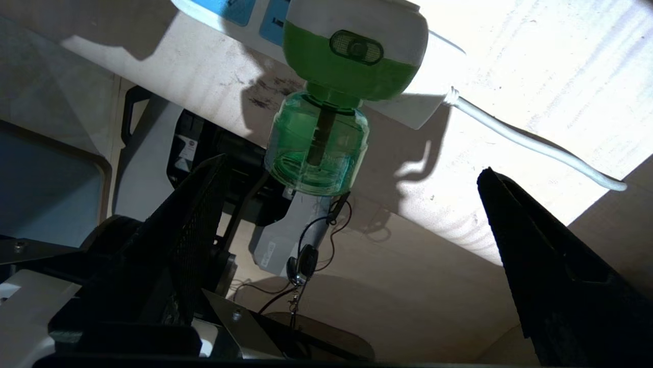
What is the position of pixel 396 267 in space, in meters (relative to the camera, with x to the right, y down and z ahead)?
(0.276, 0.340, 1.339)

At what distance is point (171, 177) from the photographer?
0.925m

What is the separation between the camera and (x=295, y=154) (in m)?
0.139

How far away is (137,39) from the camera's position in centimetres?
21.5

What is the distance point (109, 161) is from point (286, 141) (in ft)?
4.261

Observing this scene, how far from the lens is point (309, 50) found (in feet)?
0.394

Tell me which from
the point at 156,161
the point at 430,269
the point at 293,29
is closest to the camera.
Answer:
the point at 293,29

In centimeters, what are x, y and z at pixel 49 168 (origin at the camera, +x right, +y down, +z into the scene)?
(-92.3, -5.0, 108.1)

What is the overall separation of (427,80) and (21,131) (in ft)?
4.884

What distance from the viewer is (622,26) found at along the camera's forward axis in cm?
19.1

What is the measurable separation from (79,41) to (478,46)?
26.0cm

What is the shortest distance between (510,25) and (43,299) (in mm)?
434

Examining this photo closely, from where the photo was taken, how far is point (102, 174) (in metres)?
1.158

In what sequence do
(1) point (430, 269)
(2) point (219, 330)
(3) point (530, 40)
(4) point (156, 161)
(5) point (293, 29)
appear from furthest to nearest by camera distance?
(1) point (430, 269), (4) point (156, 161), (2) point (219, 330), (3) point (530, 40), (5) point (293, 29)

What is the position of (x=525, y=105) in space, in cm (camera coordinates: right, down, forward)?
(12.9, -5.1, 21.4)

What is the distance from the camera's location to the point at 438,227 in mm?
259

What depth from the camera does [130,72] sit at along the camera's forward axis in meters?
0.227

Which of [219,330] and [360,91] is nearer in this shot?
[360,91]

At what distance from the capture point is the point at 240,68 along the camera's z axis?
217 mm

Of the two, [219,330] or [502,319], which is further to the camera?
[502,319]

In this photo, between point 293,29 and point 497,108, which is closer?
point 293,29

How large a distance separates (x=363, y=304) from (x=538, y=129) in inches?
54.36

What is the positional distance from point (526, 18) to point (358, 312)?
1.476 m
